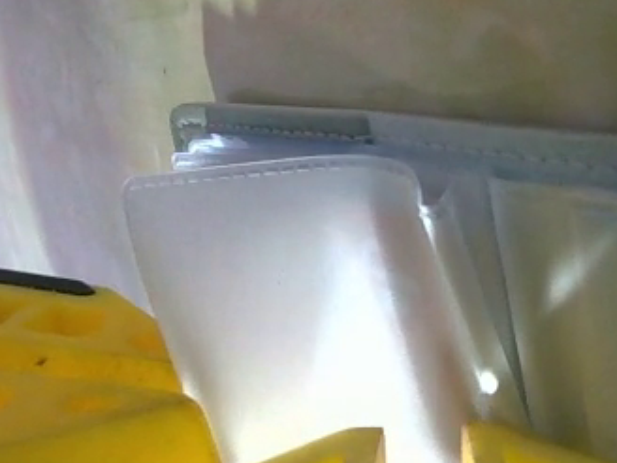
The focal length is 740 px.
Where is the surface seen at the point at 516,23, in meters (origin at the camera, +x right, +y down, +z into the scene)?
(0.021, -0.021, 0.072)

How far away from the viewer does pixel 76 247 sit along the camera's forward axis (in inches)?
11.72

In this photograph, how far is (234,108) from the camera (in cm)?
13.1

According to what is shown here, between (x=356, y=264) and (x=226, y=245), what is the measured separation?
3.0 centimetres

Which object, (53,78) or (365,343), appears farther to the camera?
(53,78)

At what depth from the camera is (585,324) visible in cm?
7.4

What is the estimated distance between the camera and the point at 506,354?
87 millimetres

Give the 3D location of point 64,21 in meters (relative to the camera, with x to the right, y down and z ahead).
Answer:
(-0.068, -0.059, 0.211)

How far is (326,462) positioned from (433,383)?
0.022 meters

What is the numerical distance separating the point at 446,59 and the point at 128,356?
0.067 metres

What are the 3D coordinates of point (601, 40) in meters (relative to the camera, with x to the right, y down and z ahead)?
(0.027, -0.018, 0.064)

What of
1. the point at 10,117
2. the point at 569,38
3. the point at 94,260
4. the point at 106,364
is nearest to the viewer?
the point at 569,38

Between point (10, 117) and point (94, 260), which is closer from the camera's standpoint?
point (94, 260)

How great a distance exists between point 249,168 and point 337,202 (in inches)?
0.77

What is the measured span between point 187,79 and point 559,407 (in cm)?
10.0

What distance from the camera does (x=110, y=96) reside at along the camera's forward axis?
199mm

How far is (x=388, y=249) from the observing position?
0.096m

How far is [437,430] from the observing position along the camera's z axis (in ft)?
0.336

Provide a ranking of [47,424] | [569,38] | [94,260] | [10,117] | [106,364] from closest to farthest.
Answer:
[569,38] → [47,424] → [106,364] → [94,260] → [10,117]

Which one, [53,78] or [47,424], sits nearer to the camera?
[47,424]

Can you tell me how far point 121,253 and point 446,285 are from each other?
0.551 feet

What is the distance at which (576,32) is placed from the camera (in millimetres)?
66

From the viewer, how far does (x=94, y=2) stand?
18.4cm
